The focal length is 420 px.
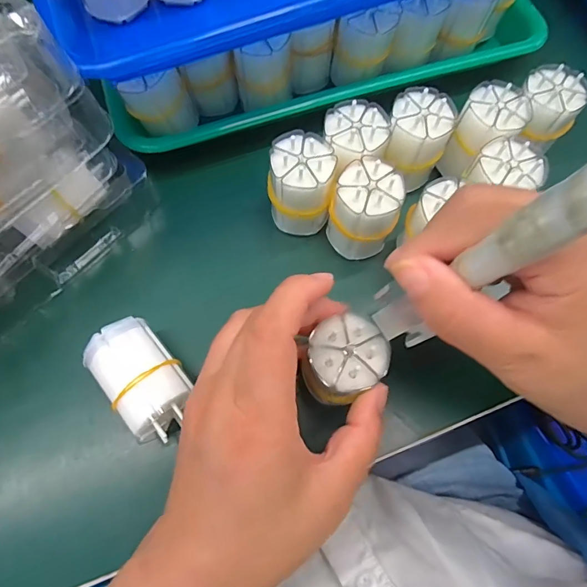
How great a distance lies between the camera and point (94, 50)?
0.25 meters

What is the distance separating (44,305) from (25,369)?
0.141 ft

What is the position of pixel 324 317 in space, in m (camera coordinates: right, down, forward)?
(0.015, 0.012, 0.206)

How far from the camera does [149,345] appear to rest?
22.6cm

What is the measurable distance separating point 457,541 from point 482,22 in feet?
1.13

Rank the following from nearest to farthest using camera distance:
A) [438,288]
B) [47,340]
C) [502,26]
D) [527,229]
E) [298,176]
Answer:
[527,229] < [438,288] < [298,176] < [47,340] < [502,26]

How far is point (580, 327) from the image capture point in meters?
0.15

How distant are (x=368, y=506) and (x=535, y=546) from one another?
10.5 cm

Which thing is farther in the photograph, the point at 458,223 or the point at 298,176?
the point at 298,176

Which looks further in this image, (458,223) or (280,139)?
(280,139)

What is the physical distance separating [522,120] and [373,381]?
0.18 metres

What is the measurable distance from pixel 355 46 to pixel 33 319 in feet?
0.90

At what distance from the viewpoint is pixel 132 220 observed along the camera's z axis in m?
0.28

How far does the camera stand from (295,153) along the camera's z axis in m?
0.24

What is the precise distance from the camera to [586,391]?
0.16 metres

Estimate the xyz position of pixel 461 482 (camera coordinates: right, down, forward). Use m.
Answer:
(0.149, 0.168, 0.371)

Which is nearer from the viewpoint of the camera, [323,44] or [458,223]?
[458,223]

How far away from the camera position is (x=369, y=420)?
19.1 cm

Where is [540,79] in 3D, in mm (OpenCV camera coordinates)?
(151, -131, 256)

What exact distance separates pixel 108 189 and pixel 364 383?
0.20 meters

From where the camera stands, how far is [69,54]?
240mm

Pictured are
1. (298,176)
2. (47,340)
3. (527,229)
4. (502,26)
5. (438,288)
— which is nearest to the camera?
(527,229)

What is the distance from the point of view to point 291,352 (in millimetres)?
169
